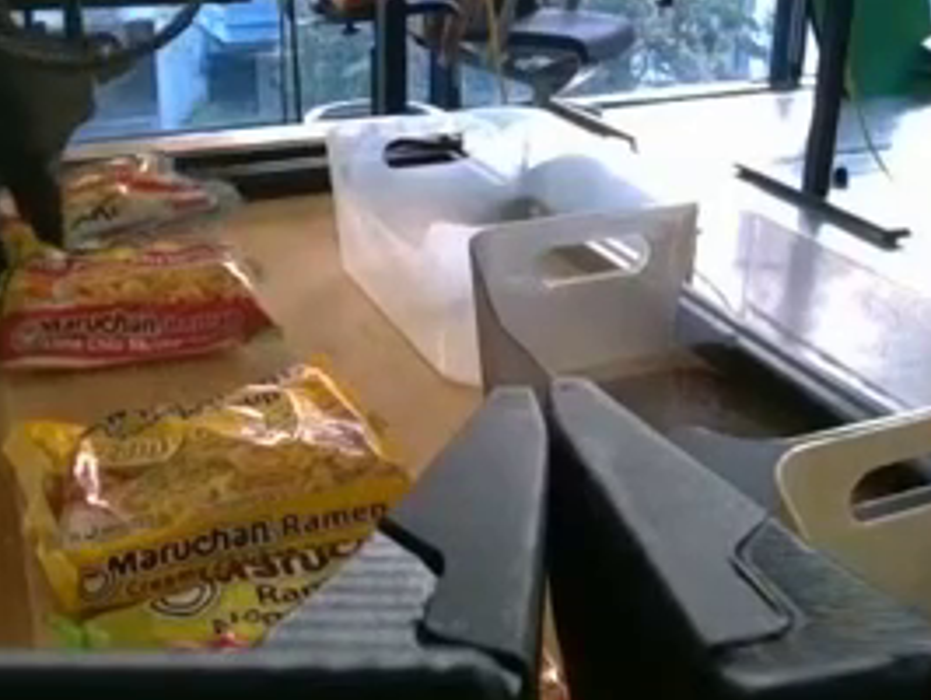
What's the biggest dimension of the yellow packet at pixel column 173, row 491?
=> About 12.0 cm, I think.
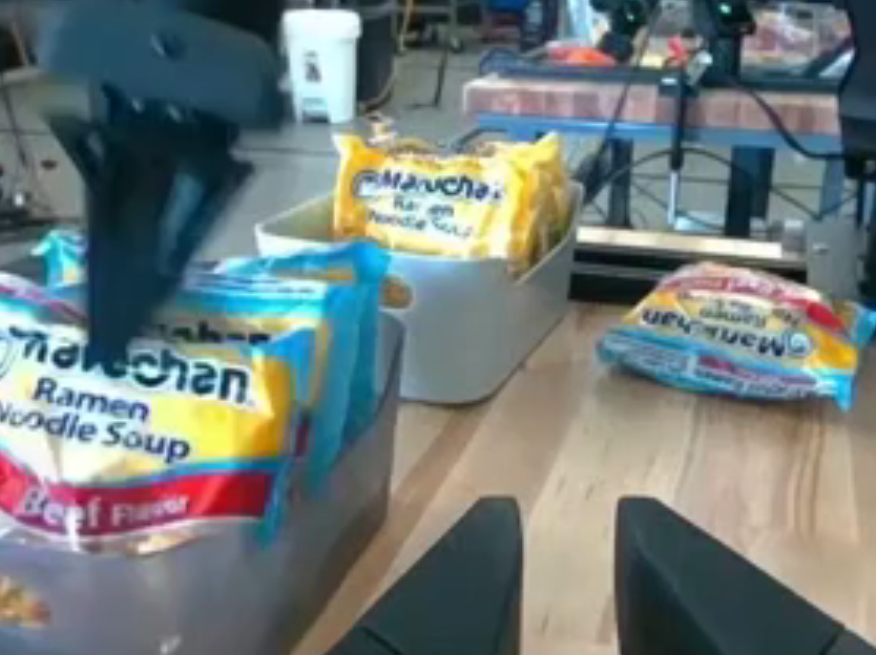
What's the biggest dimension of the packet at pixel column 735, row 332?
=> About 12.0 cm, I think.
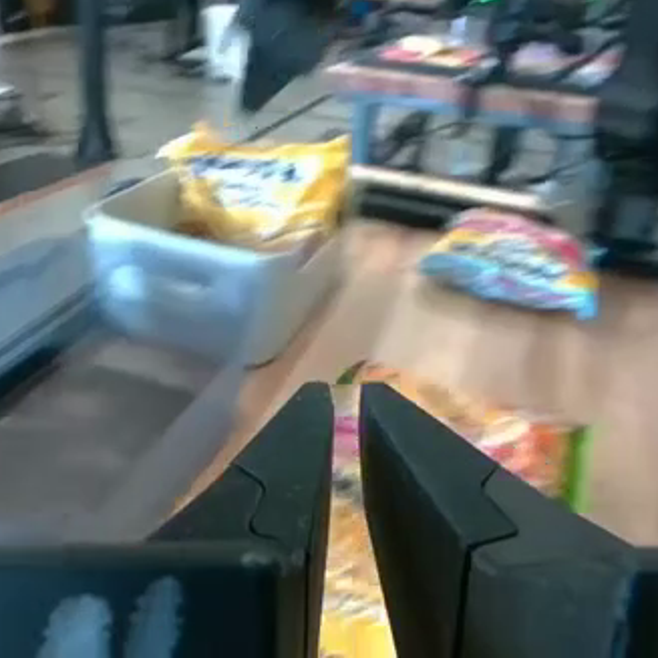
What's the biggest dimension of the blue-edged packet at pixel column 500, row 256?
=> About 12.8 cm, I think.
